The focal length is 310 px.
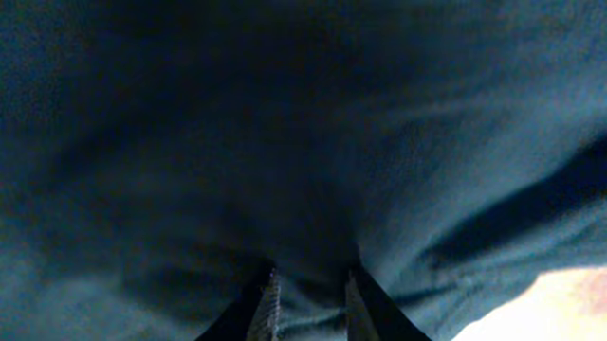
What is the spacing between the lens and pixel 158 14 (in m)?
0.07

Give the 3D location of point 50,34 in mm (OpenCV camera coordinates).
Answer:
(-57, -30, 68)

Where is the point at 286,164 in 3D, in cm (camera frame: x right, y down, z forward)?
(-0.5, -0.2, 8.5)

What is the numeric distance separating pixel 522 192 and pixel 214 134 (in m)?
0.09

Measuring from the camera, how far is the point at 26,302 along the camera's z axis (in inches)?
3.68

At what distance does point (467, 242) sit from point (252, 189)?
0.228ft

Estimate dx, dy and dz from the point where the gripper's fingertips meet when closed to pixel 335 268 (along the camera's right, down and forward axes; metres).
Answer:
(0.010, -0.003, 0.002)

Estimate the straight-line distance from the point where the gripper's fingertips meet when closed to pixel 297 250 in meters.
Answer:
0.01

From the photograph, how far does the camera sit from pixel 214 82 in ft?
0.25

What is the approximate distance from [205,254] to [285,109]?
50 mm

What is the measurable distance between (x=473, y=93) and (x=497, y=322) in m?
0.09

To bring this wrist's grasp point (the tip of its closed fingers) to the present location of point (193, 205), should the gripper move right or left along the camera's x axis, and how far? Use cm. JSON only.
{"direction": "left", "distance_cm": 3.1}

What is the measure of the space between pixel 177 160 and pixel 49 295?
0.201 ft

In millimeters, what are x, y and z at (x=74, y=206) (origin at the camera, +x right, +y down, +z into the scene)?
(-64, 10, 85)

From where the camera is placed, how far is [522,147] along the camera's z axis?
0.09m

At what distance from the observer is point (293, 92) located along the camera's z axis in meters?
0.08

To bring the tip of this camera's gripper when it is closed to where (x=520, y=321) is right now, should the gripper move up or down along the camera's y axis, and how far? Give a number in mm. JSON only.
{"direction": "down", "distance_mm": 21}

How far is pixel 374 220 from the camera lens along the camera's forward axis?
0.305 ft

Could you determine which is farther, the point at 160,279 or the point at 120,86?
the point at 160,279

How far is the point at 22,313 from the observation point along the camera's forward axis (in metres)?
0.10

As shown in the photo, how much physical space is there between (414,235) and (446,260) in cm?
1.4

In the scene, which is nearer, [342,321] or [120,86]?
[120,86]

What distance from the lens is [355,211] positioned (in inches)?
3.60

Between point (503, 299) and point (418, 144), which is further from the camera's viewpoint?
point (503, 299)

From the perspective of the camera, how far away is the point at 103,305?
9.7cm
